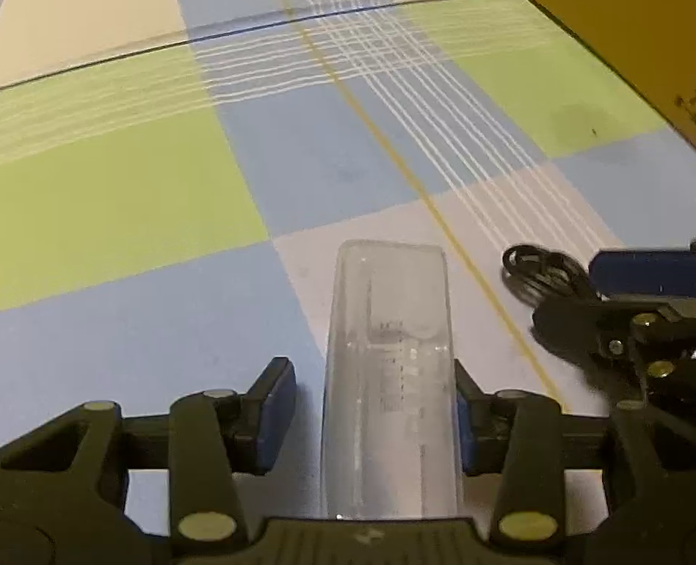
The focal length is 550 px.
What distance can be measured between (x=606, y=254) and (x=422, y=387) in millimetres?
107

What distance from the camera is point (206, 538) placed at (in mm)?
61

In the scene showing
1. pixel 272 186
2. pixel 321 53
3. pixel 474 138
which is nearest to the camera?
pixel 272 186

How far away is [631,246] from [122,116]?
0.867ft

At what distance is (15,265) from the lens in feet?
0.674

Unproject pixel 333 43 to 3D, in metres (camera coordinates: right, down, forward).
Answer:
(-0.010, -0.145, 0.311)

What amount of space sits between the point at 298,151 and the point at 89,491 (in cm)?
20.8

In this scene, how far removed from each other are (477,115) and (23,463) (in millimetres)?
266

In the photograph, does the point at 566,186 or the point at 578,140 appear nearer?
the point at 566,186

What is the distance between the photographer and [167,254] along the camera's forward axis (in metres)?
0.214

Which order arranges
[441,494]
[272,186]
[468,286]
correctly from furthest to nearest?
[272,186], [468,286], [441,494]

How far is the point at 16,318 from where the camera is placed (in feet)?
0.627

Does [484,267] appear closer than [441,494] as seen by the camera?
No

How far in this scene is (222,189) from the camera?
23.7 cm

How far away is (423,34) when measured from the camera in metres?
0.325

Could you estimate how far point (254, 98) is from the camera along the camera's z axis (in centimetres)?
27.6

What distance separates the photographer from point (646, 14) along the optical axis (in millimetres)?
270

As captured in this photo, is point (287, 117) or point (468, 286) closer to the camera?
point (468, 286)

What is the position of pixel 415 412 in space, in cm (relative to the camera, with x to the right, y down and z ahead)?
(1.5, 2.9, 11.8)

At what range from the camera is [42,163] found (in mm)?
241

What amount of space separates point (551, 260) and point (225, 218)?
5.30 inches

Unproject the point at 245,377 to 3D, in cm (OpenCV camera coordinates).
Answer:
(-3.6, 3.3, 18.6)

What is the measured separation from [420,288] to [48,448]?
0.295ft
